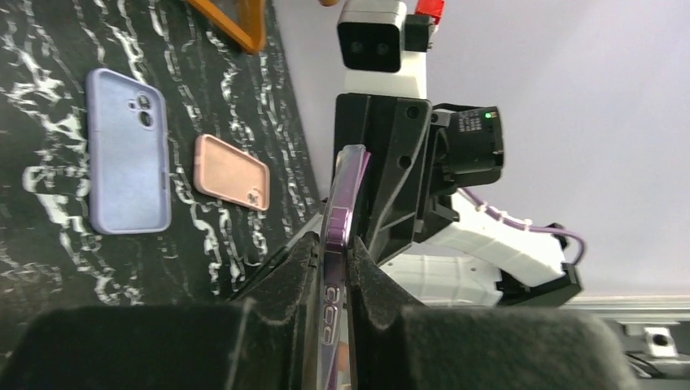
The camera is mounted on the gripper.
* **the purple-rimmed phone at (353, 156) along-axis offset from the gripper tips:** 4 cm
